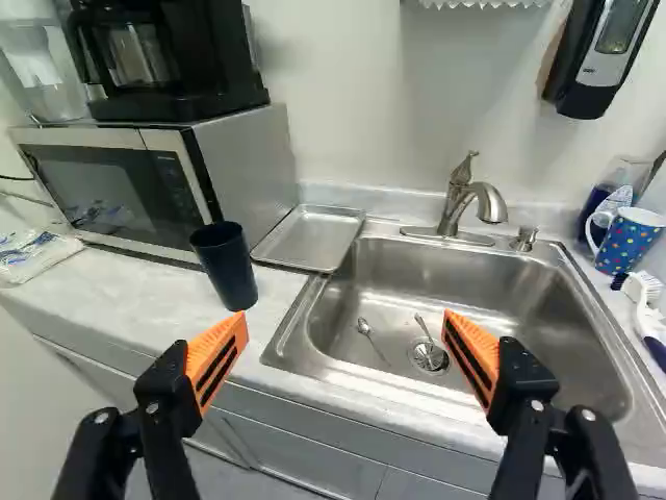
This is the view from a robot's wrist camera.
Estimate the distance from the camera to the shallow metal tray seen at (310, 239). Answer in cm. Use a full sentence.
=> In this image, the depth of the shallow metal tray seen at (310, 239) is roughly 72.3 centimeters.
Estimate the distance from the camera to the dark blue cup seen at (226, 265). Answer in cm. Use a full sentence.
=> In this image, the depth of the dark blue cup seen at (226, 265) is roughly 43.5 centimeters.
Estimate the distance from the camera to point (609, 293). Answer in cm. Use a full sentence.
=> In this image, the depth of point (609, 293) is roughly 53.3 centimeters.
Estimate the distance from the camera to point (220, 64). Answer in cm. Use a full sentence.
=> In this image, the depth of point (220, 64) is roughly 47.8 centimeters.
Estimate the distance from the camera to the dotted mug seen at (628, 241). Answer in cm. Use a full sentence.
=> In this image, the depth of the dotted mug seen at (628, 241) is roughly 51.6 centimeters.
